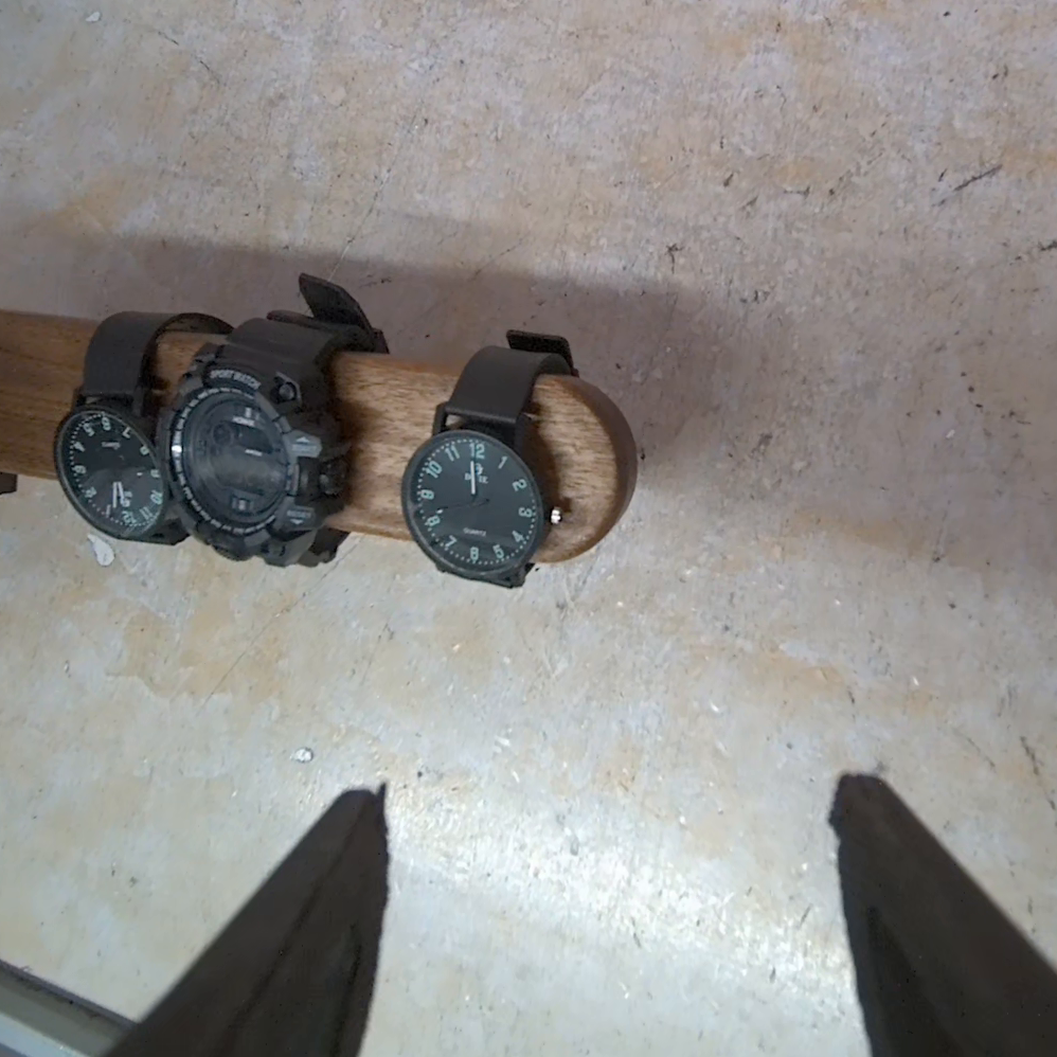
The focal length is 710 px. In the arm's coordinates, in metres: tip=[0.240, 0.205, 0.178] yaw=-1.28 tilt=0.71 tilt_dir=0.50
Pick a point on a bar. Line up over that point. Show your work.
Bar: pixel (18, 387)
Where the gripper would land: (691, 700)
Gap right in the picture ≈ -0.203 m
Gap up in the picture ≈ 0.092 m
Picture right, in the arm's axes = (cos(yaw), sin(yaw)) = (cos(-1.28), sin(-1.28)) = (0.287, -0.958)
Picture up, in the arm's axes = (-sin(yaw), cos(yaw)) = (0.958, 0.287)
Move = gap right × picture right + gap up × picture up = -0.203 × (0.287, -0.958) + 0.092 × (0.958, 0.287) = (0.030, 0.221) m
Goal = tip + move = (0.240, 0.205) + (0.030, 0.221) = (0.270, 0.426) m
Distance to move = √(0.030² + 0.221²) = 0.223 m
Lined up to begin with (within 0.02 m)? 0.223 ≥ 0.02, so no
